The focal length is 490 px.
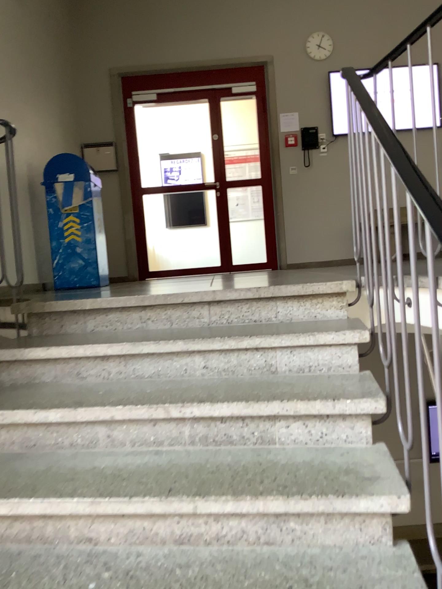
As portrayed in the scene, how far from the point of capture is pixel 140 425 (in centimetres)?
170

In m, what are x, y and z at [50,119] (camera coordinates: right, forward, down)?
(-1.58, 4.57, -1.58)

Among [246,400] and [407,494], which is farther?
[246,400]

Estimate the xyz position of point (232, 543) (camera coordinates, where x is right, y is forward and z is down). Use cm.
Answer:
(3, 132, 69)

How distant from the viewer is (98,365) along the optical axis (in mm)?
2010

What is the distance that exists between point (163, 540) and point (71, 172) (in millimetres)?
3259

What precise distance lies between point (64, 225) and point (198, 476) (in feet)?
9.59

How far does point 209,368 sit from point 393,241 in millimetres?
890

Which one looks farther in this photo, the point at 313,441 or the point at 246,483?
the point at 313,441

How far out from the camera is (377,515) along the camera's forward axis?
1.31m

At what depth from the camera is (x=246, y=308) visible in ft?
7.25

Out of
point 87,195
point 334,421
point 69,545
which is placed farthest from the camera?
point 87,195

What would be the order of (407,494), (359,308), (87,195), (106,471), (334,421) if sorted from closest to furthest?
1. (407,494)
2. (106,471)
3. (334,421)
4. (359,308)
5. (87,195)

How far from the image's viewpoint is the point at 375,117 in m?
1.48

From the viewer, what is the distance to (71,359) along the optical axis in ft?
6.73

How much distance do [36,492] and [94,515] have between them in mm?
184

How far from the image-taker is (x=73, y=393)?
1.86m

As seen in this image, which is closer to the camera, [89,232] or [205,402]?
[205,402]

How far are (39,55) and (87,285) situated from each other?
2098 millimetres

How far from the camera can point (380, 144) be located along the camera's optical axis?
1382mm

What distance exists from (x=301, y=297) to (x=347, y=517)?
1.04 metres

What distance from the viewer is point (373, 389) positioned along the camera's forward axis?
163 centimetres

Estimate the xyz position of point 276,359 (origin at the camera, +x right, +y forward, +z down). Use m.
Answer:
(0.22, 1.89, 0.27)
